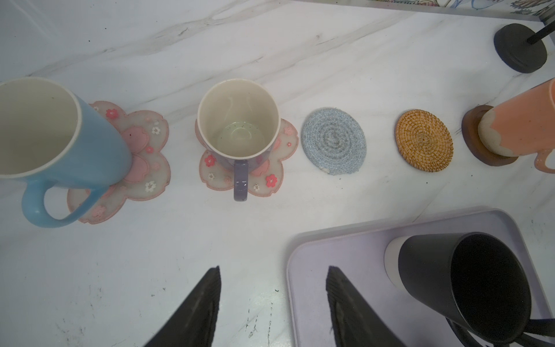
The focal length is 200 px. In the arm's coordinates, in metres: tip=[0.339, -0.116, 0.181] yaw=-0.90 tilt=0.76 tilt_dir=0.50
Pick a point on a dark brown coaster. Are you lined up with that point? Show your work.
Dark brown coaster: pixel (471, 132)
Spot straight below the gripper: (255, 247)
Offset right in the picture ≈ 0.381 m
Offset up in the picture ≈ 0.175 m
Picture right, in the arm's axes = (cos(yaw), sin(yaw)) = (cos(-0.90), sin(-0.90)) = (0.622, -0.783)
Picture up, in the arm's axes = (-sin(yaw), cos(yaw)) = (0.783, 0.622)
Move = offset right × picture right + offset up × picture up = 0.381 × (0.622, -0.783) + 0.175 × (0.783, 0.622) = (0.374, -0.189) m
New position = tip + move = (0.339, -0.116) + (0.374, -0.189) = (0.713, -0.305) m
Length of the move = √(0.374² + (-0.189)²) = 0.419 m
Lined up (within 0.02 m)? 0.419 ≥ 0.02, so no
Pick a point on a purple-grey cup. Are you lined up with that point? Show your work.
Purple-grey cup: pixel (237, 120)
Spot straight below the gripper: (255, 247)
Offset right in the picture ≈ -0.030 m
Offset up in the picture ≈ 0.164 m
Picture right, in the arm's axes = (cos(yaw), sin(yaw)) = (cos(-0.90), sin(-0.90)) = (0.622, -0.783)
Picture up, in the arm's axes = (-sin(yaw), cos(yaw)) = (0.783, 0.622)
Move = offset right × picture right + offset up × picture up = -0.030 × (0.622, -0.783) + 0.164 × (0.783, 0.622) = (0.110, 0.125) m
New position = tip + move = (0.339, -0.116) + (0.110, 0.125) = (0.449, 0.009) m
Length of the move = √(0.110² + 0.125²) = 0.167 m
Lined up (within 0.02 m)? 0.167 ≥ 0.02, so no
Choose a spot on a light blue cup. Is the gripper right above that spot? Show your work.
Light blue cup: pixel (98, 144)
Spot straight below the gripper: (255, 247)
Offset right in the picture ≈ -0.155 m
Offset up in the picture ≈ 0.096 m
Picture right, in the arm's axes = (cos(yaw), sin(yaw)) = (cos(-0.90), sin(-0.90)) = (0.622, -0.783)
Picture up, in the arm's axes = (-sin(yaw), cos(yaw)) = (0.783, 0.622)
Move = offset right × picture right + offset up × picture up = -0.155 × (0.622, -0.783) + 0.096 × (0.783, 0.622) = (-0.021, 0.181) m
New position = tip + move = (0.339, -0.116) + (-0.021, 0.181) = (0.318, 0.065) m
Length of the move = √((-0.021)² + 0.181²) = 0.182 m
Lined up (within 0.02 m)? 0.182 ≥ 0.02, so no
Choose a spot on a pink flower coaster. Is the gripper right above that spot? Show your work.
Pink flower coaster: pixel (144, 144)
Spot straight below the gripper: (255, 247)
Offset right in the picture ≈ -0.156 m
Offset up in the picture ≈ 0.129 m
Picture right, in the arm's axes = (cos(yaw), sin(yaw)) = (cos(-0.90), sin(-0.90)) = (0.622, -0.783)
Picture up, in the arm's axes = (-sin(yaw), cos(yaw)) = (0.783, 0.622)
Move = offset right × picture right + offset up × picture up = -0.156 × (0.622, -0.783) + 0.129 × (0.783, 0.622) = (0.004, 0.202) m
New position = tip + move = (0.339, -0.116) + (0.004, 0.202) = (0.343, 0.086) m
Length of the move = √(0.004² + 0.202²) = 0.202 m
Lined up (within 0.02 m)? 0.202 ≥ 0.02, so no
